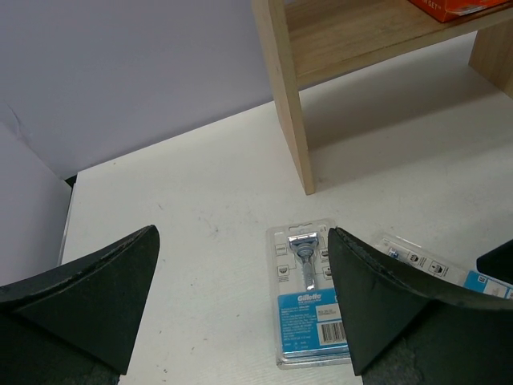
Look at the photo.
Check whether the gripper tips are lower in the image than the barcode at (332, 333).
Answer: No.
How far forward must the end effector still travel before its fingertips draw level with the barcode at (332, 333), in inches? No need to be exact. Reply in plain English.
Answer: The gripper's remaining advance to be level with the barcode at (332, 333) is 1 inch.
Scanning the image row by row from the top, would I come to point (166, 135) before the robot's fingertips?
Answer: Yes.
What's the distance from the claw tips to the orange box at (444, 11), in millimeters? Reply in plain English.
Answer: The gap between the jaw tips and the orange box at (444, 11) is about 349 millimeters.
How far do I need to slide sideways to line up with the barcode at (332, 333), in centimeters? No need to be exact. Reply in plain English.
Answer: For the fingers to line up with the barcode at (332, 333), the hand should shift 9 centimeters right.
